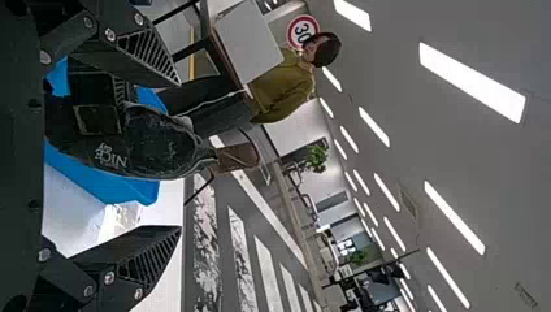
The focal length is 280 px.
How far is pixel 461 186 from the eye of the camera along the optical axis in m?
3.595

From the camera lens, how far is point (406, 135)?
4.607 m

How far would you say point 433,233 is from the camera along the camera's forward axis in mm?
5310

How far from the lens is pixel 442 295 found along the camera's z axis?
6.150 meters

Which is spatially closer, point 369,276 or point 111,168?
point 111,168

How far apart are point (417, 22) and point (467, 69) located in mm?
918

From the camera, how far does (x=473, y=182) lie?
10.800 feet

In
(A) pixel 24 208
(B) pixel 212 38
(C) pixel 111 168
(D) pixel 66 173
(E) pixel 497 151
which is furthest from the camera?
(E) pixel 497 151

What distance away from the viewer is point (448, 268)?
5.307 meters

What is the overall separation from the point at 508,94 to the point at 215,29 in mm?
2199

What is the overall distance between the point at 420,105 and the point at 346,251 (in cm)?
601.3

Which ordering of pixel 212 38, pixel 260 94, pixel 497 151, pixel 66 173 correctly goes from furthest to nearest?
pixel 497 151, pixel 260 94, pixel 212 38, pixel 66 173

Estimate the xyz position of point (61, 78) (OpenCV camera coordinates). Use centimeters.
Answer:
(-34.8, -12.2, 44.6)

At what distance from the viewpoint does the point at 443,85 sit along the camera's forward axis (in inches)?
121.65

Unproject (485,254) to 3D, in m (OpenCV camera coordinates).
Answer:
(2.754, 1.335, 3.749)

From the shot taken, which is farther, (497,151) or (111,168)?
(497,151)

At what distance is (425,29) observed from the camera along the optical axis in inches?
117.49

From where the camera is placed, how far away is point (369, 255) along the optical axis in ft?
28.446

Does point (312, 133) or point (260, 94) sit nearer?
point (260, 94)

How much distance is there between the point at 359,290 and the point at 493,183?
22.013 feet

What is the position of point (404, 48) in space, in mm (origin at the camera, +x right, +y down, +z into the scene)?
(1578, -1340, 3545)

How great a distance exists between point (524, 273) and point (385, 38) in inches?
129.75

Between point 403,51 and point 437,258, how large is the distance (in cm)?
431.2
